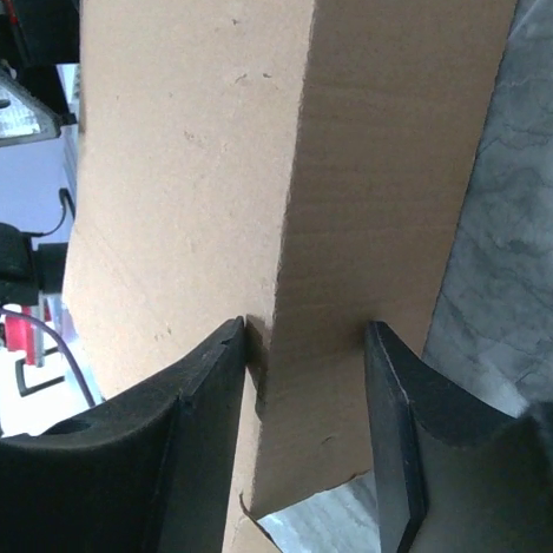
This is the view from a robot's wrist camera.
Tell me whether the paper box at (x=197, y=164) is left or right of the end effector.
Left.
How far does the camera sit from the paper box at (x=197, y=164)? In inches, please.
Roughly 6.5 inches.
